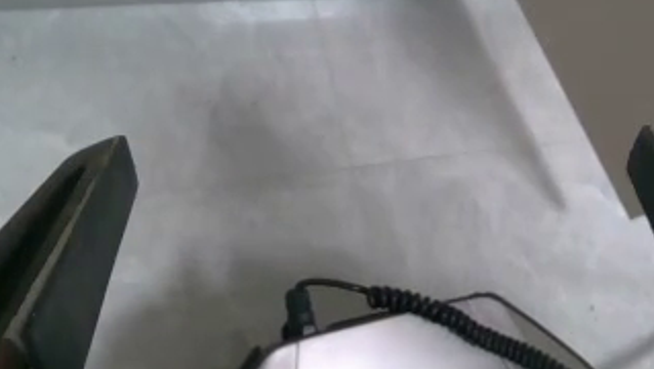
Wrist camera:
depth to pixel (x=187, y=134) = 34.2 in
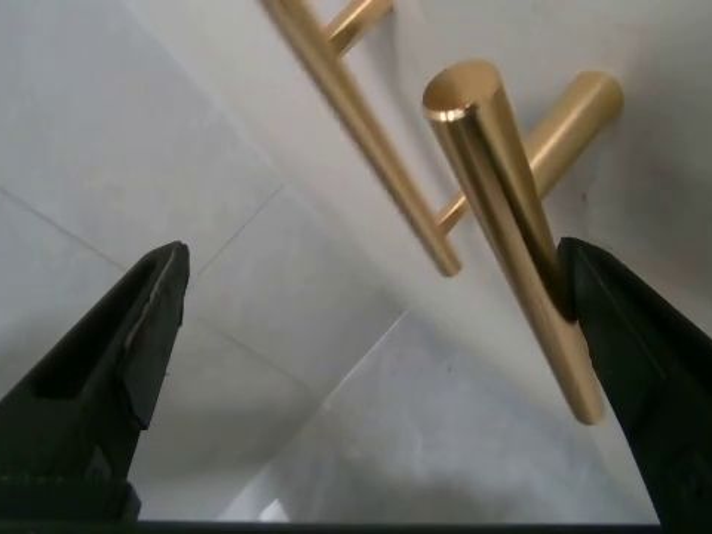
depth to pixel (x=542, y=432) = 27.4 in
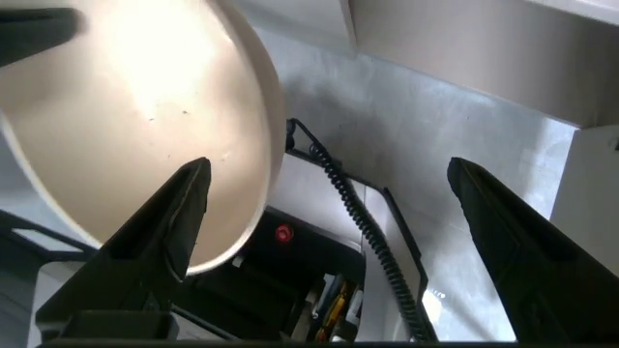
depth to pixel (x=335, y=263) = 19.7 in
